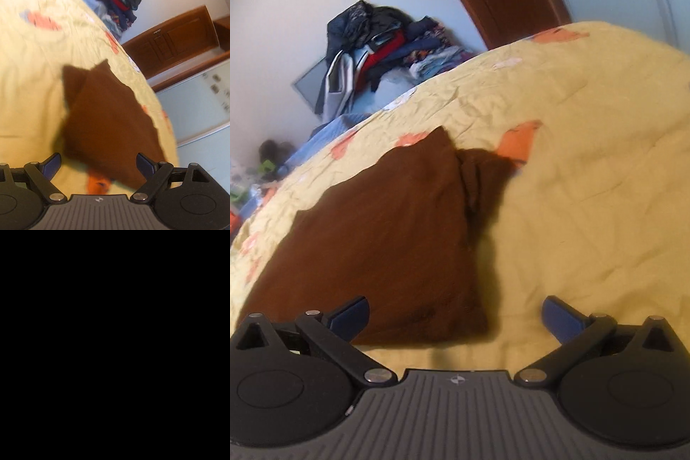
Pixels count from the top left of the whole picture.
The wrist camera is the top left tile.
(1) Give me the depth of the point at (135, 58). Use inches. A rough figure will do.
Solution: 97
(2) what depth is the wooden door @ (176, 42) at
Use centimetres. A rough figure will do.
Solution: 218
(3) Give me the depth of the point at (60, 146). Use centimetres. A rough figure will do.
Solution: 15
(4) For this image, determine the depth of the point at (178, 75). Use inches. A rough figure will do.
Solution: 60
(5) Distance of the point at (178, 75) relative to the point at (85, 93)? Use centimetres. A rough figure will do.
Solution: 159
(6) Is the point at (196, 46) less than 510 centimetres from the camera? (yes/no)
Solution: Yes.
